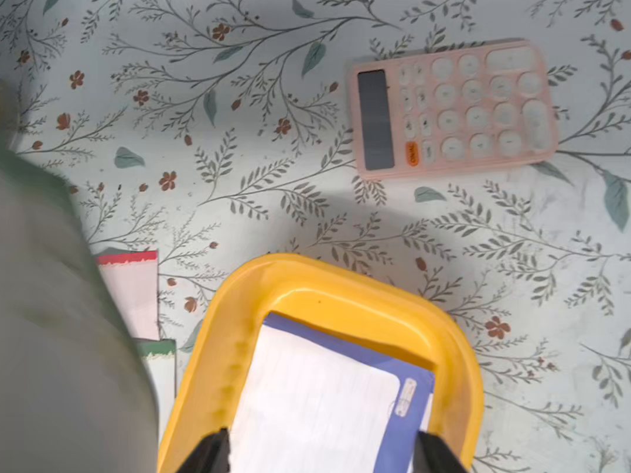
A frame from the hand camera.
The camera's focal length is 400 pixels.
### width of the pink calculator? Answer in a sentence.
The real-world width of the pink calculator is close to 8.6 cm.

### I'd like the distance from the camera to the sheet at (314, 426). Answer in a sentence.
The sheet lies at roughly 26.8 cm from the camera.

### Depth estimate for the pink calculator, please. Answer in a sentence.
From where the picture was taken, the pink calculator is about 28.6 cm away.

